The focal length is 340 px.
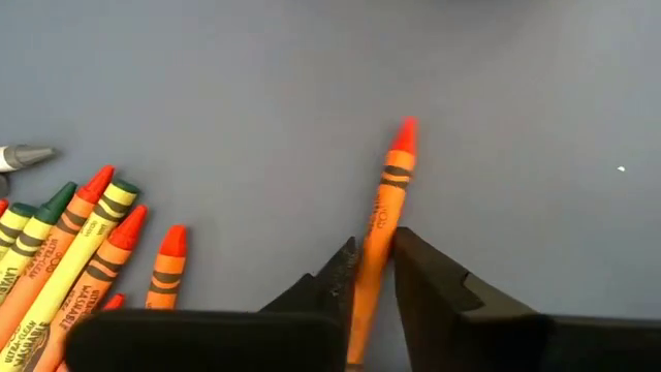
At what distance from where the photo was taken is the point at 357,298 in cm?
9.9

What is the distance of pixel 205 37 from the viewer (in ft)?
0.385

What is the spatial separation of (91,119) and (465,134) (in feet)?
0.420

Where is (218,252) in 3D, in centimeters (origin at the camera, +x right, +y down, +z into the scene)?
(-3.7, 2.0, 10.8)

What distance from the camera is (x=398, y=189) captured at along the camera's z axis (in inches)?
3.97

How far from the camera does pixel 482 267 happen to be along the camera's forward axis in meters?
0.103

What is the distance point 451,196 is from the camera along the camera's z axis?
0.349 feet

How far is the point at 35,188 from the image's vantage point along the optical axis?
114 millimetres

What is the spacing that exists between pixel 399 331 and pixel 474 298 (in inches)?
1.74

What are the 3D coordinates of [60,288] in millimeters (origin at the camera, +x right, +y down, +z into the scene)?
(-85, 31, 103)

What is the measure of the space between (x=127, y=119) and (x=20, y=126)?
3.9 cm

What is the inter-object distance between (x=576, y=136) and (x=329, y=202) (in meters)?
0.082

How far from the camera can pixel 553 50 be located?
0.111 metres

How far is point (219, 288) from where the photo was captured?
106 mm

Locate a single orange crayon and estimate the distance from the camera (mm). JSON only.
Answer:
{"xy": [382, 222], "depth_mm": 100}
